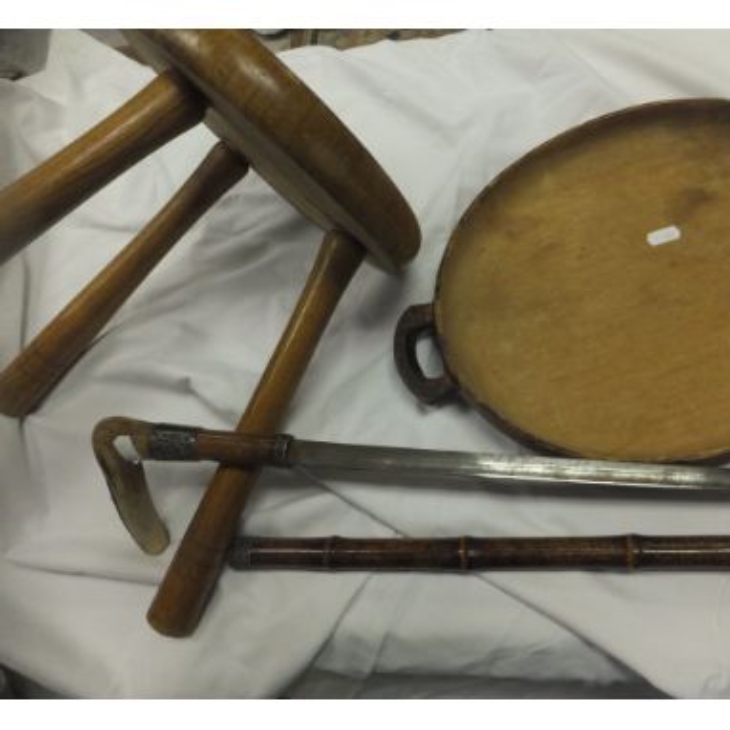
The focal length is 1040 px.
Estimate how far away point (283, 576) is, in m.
0.799
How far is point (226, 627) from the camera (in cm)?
78.3
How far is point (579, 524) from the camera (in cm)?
79.9
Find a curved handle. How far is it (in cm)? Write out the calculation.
Pixel: (409, 358)
Edges: (407, 308), (430, 404)
Size in the image = √((430 - 407)² + (404 - 308)²) = 99 px
Physical size ≈ 8.0 cm
Depth = focal length · physical size / size in the image = 1040 · 8.0 / 99 = 84.0 cm
